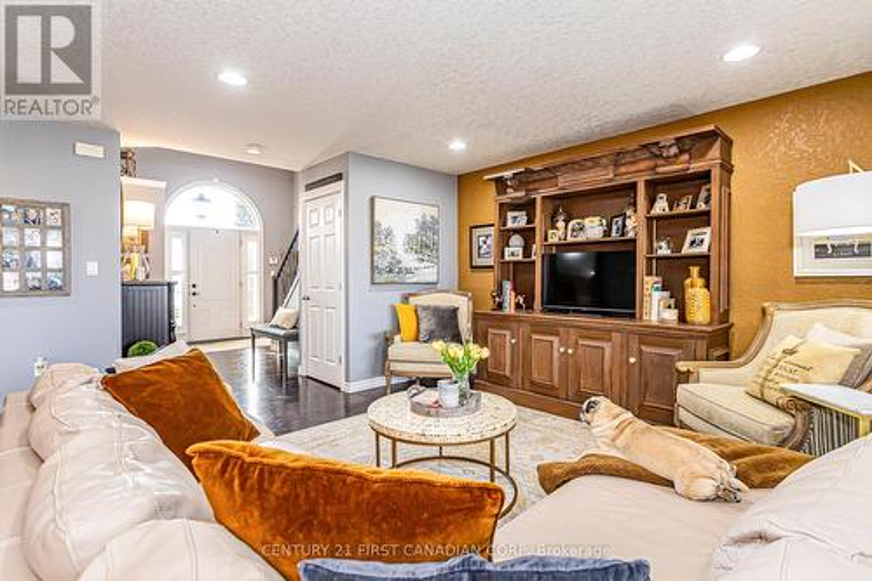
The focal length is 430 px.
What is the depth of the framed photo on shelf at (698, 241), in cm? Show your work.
Endpoints: (684, 240), (711, 240)
Actual size: about 20.7 cm
Size in the image = 711 - 684 = 27 px
Depth = focal length * actual size / size in the image = 430 * 20.7 / 27 = 329.7 cm
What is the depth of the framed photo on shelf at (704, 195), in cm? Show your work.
Endpoints: (703, 184), (703, 209)
Actual size: about 19.2 cm
Size in the image = 209 - 184 = 25 px
Depth = focal length * actual size / size in the image = 430 * 19.2 / 25 = 330.2 cm
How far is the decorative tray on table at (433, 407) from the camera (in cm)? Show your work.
Endpoints: (409, 400), (480, 405)
Actual size: about 37.8 cm
Size in the image = sqrt((480 - 409)^2 + (405 - 400)^2) = 71 px
Depth = focal length * actual size / size in the image = 430 * 37.8 / 71 = 228.9 cm
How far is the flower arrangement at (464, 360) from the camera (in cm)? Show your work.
Endpoints: (435, 351), (489, 351)
Actual size: about 30.3 cm
Size in the image = 489 - 435 = 54 px
Depth = focal length * actual size / size in the image = 430 * 30.3 / 54 = 241.3 cm
